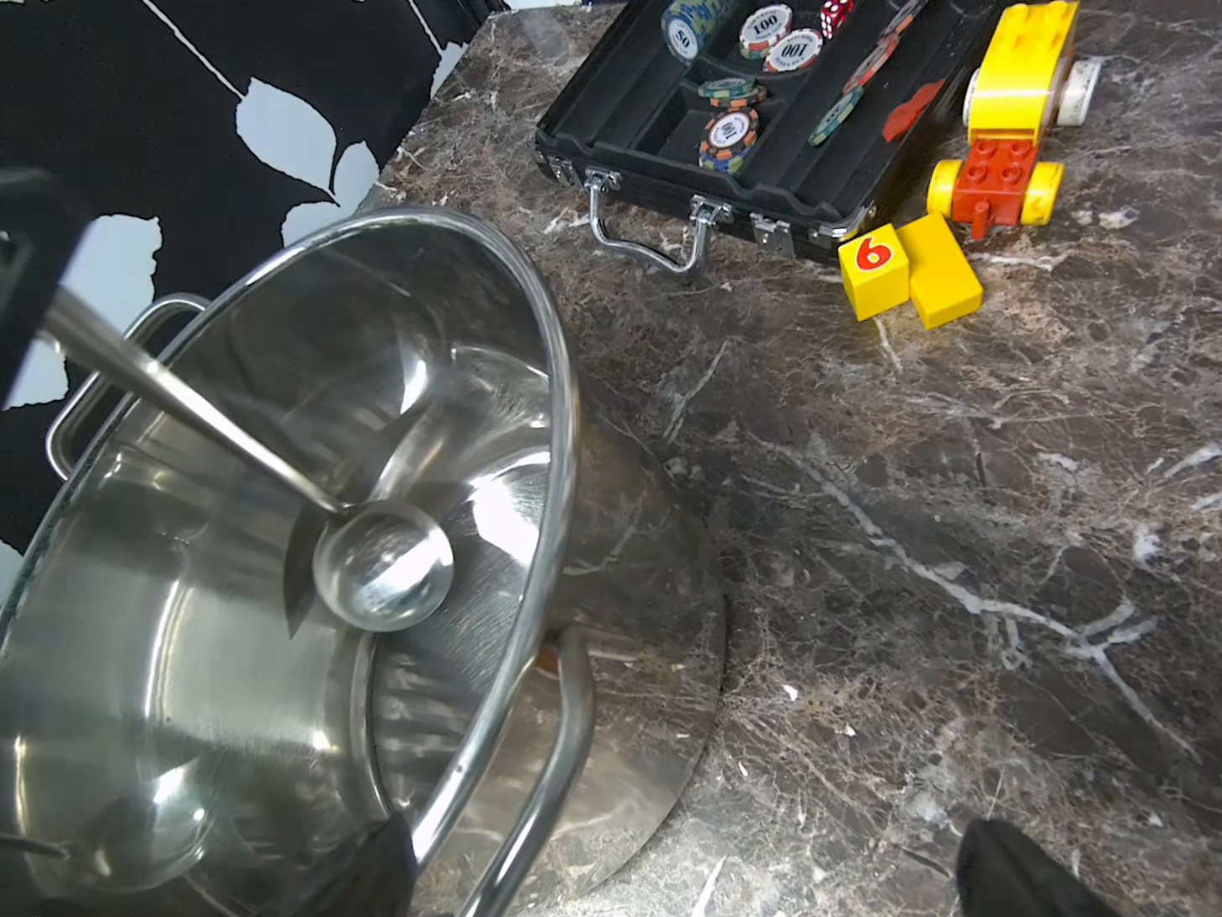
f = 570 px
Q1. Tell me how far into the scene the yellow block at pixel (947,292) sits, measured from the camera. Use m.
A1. 0.293 m, roughly.

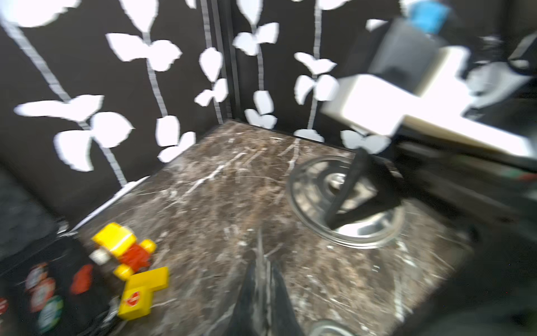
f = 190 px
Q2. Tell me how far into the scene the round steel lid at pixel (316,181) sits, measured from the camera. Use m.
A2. 0.477 m, roughly.

